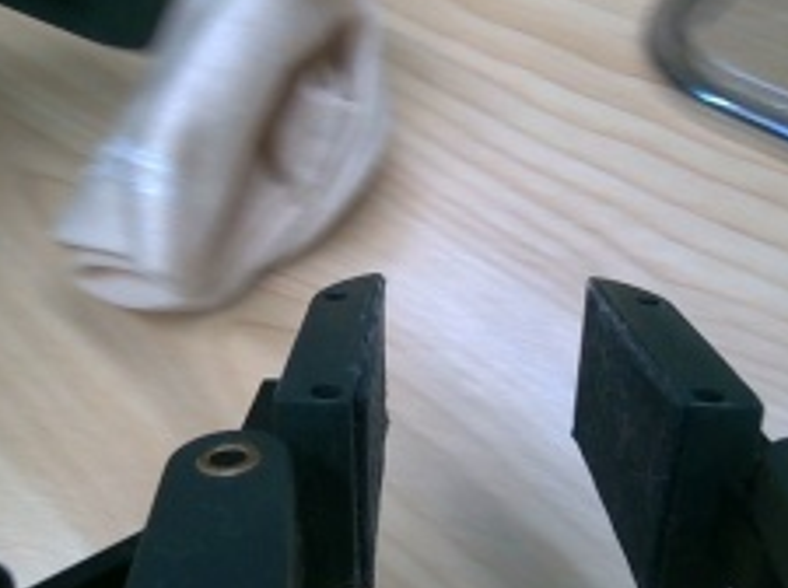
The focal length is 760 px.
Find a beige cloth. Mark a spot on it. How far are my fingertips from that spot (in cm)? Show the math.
Where the fingertips would meet: at (482, 373), depth: about 11.2 cm
Beige cloth: at (236, 162), depth: about 14.4 cm
Forward = object depth - fingertip depth = 14.4 - 11.2 = 3.2 cm
Right of the fingertips: about -4.4 cm
Down from the fingertips: about -3.8 cm
Total distance = sqrt(forward^2 + right^2 + down^2) = sqrt(3.2^2 + (-4.4)^2 + (-3.8)^2) = 6.6 cm
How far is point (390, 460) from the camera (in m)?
0.138
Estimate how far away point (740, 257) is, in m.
0.154
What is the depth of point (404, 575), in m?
0.127
